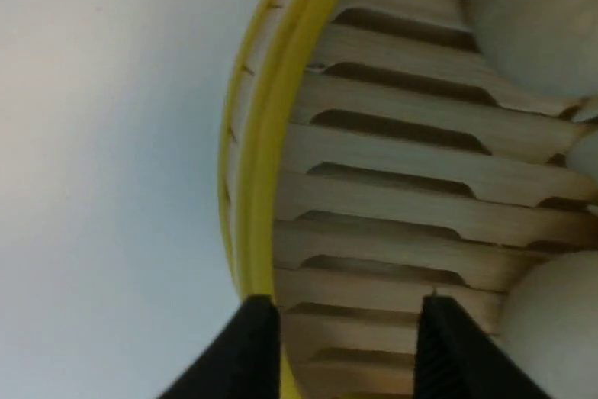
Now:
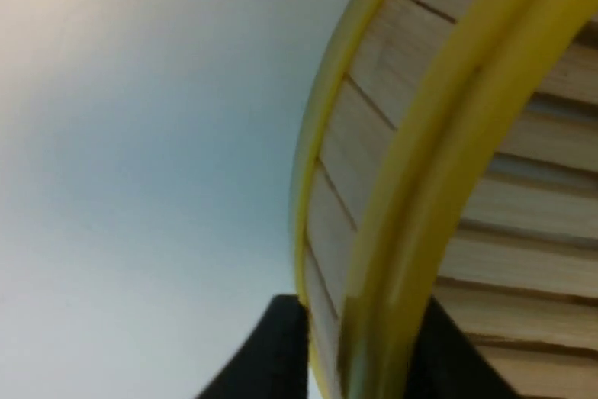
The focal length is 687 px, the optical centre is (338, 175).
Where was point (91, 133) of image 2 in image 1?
[65, 122]
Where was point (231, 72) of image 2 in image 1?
[163, 73]
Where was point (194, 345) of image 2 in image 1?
[149, 291]
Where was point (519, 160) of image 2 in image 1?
[369, 120]
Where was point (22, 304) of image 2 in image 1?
[16, 257]
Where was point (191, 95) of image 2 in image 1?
[135, 91]
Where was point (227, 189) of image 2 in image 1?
[167, 162]
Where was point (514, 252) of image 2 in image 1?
[374, 188]
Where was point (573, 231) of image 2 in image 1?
[416, 171]
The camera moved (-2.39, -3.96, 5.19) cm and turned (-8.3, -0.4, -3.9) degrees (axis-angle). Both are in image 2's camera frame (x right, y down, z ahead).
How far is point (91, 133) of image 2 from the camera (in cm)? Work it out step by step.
Match in image 1: (65, 122)
Lens distortion: small
Without the rotation = (65, 122) rotated by (8.3, 0.4, 3.9) degrees = (72, 1)
Disparity in y = 1 - 133 = -132 px
Pixels from centre = 1 - 175 = -174 px
Depth = (focal length · move down - pixels from centre · move ahead) / disparity = (687 · (-3.96) - (-174) · 5.19) / (-132) = (-2720.52 - (-903.06)) / (-132) = -1817.46 / (-132) = 13.8 cm
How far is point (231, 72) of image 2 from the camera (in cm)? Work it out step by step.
Match in image 1: (163, 73)
Lens distortion: small
Without the rotation = (163, 73) rotated by (8.3, 0.4, 3.9) degrees = (173, -43)
Disparity in y = -43 - 72 = -115 px
Pixels from centre = -43 - 175 = -218 px
Depth = (focal length · move down - pixels from centre · move ahead) / disparity = (687 · (-3.96) - (-218) · 5.19) / (-115) = (-2720.52 - (-1131.42)) / (-115) = -1589.1 / (-115) = 13.8 cm
